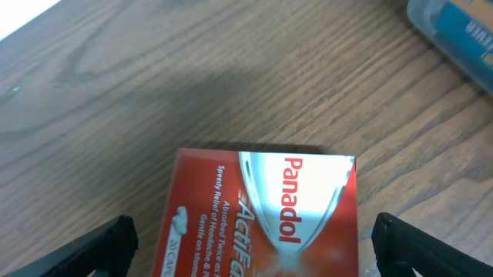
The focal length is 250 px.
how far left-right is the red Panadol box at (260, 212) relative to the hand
right 6 millimeters
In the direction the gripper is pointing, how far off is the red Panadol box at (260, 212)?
13 millimeters
